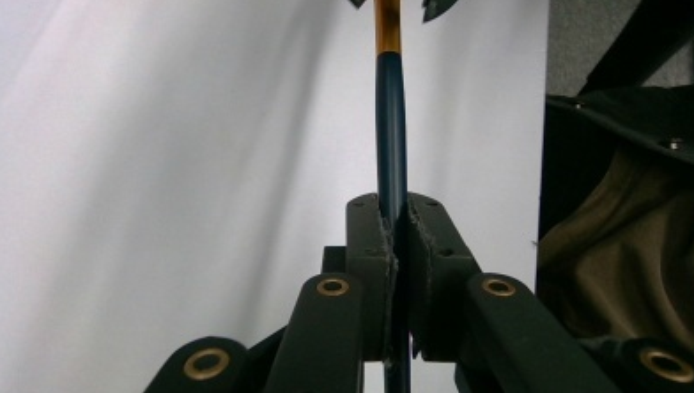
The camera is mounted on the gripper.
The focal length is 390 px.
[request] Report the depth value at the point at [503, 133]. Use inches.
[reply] about 8.4 in
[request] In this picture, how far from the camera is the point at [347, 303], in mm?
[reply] about 66 mm
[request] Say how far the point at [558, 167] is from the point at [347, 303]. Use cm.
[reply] about 33.9 cm
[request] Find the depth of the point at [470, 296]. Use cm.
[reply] about 6.9 cm
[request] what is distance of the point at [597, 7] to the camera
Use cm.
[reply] about 109.3 cm
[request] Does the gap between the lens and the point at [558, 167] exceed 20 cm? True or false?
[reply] true
